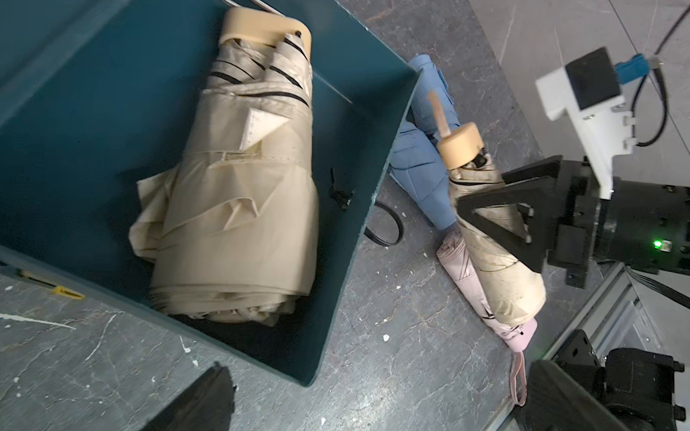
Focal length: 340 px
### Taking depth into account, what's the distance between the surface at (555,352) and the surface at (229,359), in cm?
46.1

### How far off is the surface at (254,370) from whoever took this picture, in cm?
32.5

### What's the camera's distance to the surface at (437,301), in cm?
42.7

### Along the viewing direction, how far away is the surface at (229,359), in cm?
32.0

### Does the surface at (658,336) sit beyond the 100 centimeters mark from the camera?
No

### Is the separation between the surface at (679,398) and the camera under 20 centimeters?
No

